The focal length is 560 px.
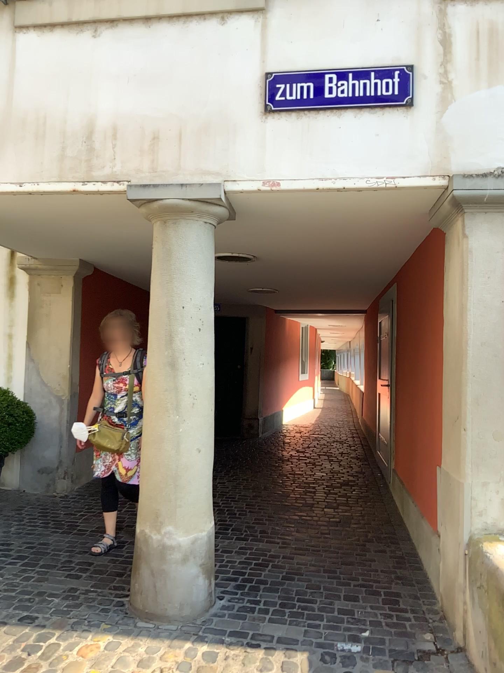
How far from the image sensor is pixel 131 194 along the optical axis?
291cm

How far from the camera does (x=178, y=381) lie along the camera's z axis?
2.91 m

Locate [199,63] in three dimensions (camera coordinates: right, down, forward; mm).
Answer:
(-284, -1436, 2982)

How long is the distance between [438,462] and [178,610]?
5.22 feet

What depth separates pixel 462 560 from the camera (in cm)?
265

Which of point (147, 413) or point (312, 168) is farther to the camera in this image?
point (147, 413)

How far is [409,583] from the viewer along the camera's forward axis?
340 cm

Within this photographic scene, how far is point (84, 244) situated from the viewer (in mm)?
4254

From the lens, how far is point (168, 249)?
2.95m

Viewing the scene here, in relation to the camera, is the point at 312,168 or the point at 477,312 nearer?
the point at 477,312

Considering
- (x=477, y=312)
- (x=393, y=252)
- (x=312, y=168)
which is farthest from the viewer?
(x=393, y=252)

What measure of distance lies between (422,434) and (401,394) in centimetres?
97

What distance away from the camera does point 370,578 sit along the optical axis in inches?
135

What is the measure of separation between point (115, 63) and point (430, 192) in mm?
1817

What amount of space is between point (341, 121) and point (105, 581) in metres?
2.87

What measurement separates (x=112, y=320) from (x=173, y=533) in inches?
63.2

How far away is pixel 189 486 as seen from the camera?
2.89 m

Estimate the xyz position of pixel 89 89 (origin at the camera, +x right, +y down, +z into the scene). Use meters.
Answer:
(-0.89, -1.33, 3.06)

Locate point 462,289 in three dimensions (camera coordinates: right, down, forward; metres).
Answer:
(1.02, -0.22, 2.75)

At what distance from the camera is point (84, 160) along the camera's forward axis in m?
3.04

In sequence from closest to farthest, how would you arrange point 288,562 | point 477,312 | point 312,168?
point 477,312 < point 312,168 < point 288,562

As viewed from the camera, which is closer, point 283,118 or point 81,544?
point 283,118

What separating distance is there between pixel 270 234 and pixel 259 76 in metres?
1.13
